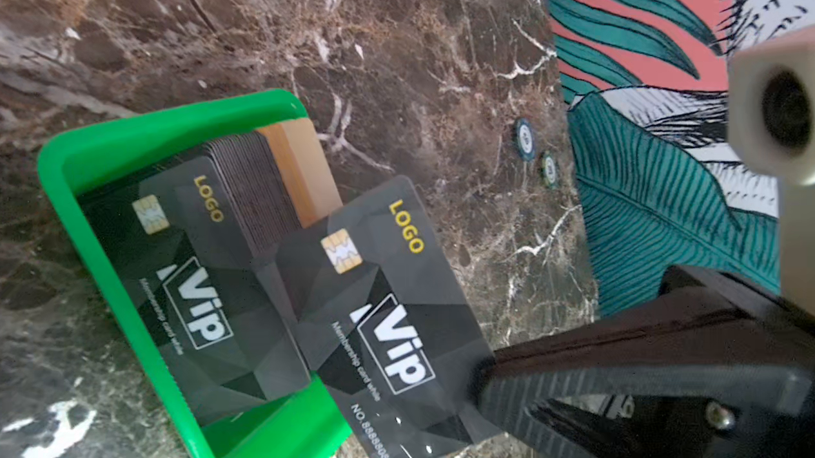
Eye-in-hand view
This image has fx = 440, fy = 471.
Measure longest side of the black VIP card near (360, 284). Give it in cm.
That's around 8.2cm.
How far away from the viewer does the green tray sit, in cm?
Close to 17.7cm.
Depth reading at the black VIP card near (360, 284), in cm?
Close to 12.7cm.
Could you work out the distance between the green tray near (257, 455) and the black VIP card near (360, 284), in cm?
Close to 9.6cm.
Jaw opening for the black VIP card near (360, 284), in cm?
I'd estimate 5.0cm.
